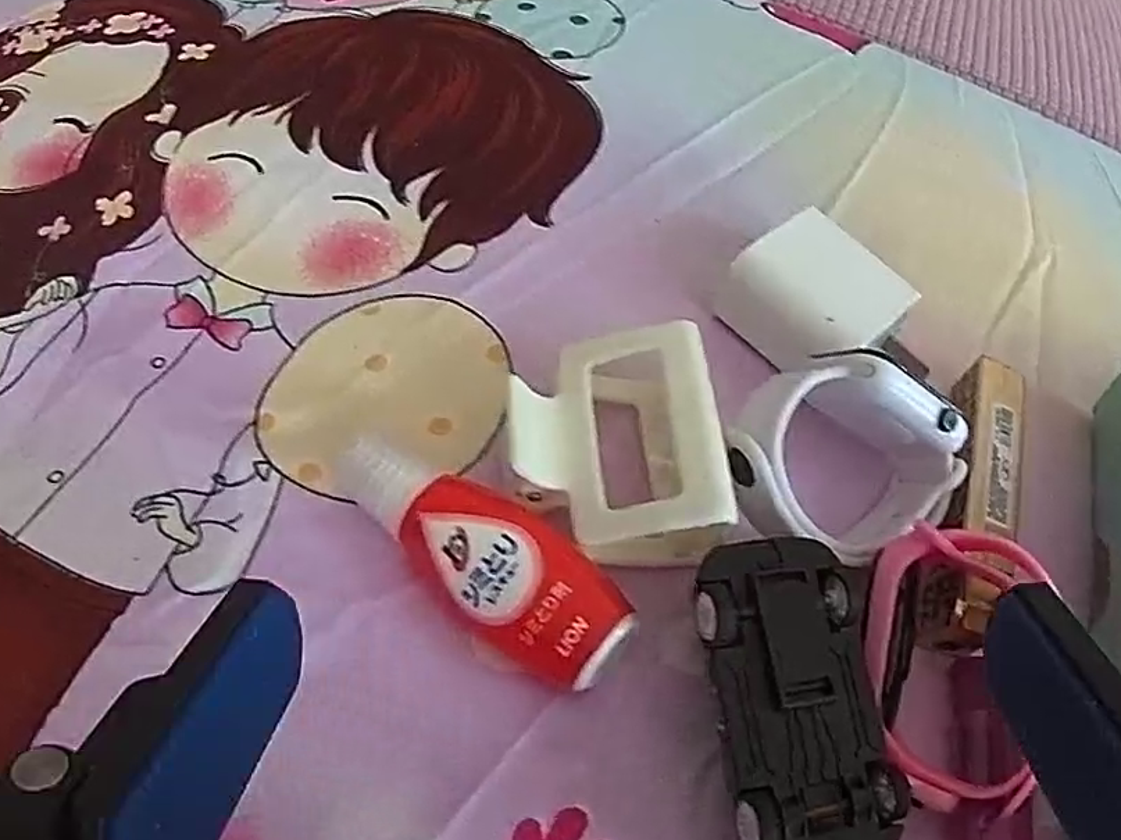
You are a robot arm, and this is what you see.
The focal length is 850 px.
[request] Which word wrongly describes where the pink wristband is relative to the red bottle at (513, 576), left or right?
[reply] left
[request] Suppose the pink wristband and the red bottle at (513, 576) swapped positions. From the camera's view, which side of the pink wristband would the red bottle at (513, 576) sit on, right or left?
[reply] right
